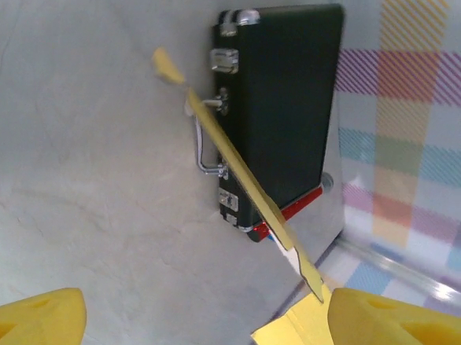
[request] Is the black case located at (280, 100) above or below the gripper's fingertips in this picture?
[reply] Above
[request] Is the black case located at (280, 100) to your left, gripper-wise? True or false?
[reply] False
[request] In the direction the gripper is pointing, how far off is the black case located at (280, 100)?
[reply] About 0.347 m
